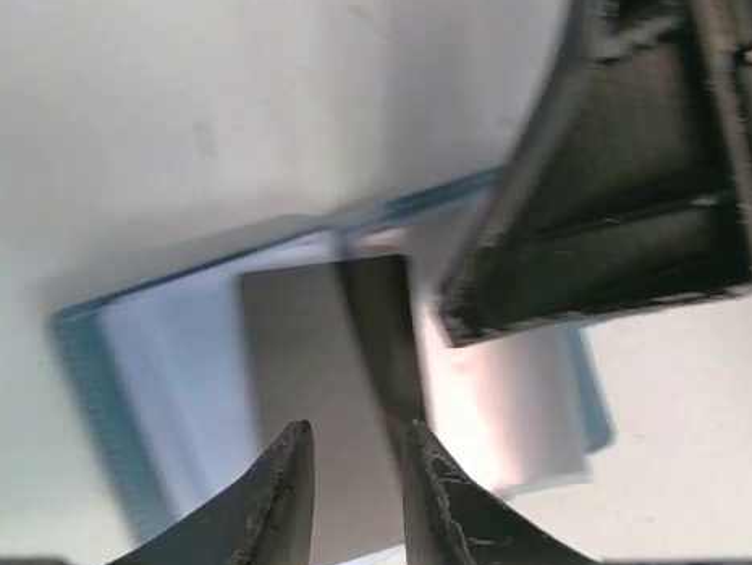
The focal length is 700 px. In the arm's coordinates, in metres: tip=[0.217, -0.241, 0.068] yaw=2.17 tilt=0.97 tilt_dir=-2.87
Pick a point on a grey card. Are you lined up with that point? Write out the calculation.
Grey card: at (298, 347)
Where the gripper would land if lowered vertically: (270, 421)
Error right in the picture ~ 0.003 m
Error up in the picture ~ 0.021 m
Picture right, in the arm's axes = (cos(yaw), sin(yaw)) = (cos(2.17), sin(2.17)) = (-0.564, 0.826)
Picture up, in the arm's axes = (-sin(yaw), cos(yaw)) = (-0.826, -0.564)
Move = error right * picture right + error up * picture up = 0.003 * (-0.564, 0.826) + 0.021 * (-0.826, -0.564) = (-0.019, -0.009) m
New position = tip + move = (0.217, -0.241) + (-0.019, -0.009) = (0.198, -0.250) m
Distance to move = sqrt((-0.019)**2 + (-0.009)**2) = 0.021 m
Lined up (within 0.02 m)? 0.021 >= 0.02, so no
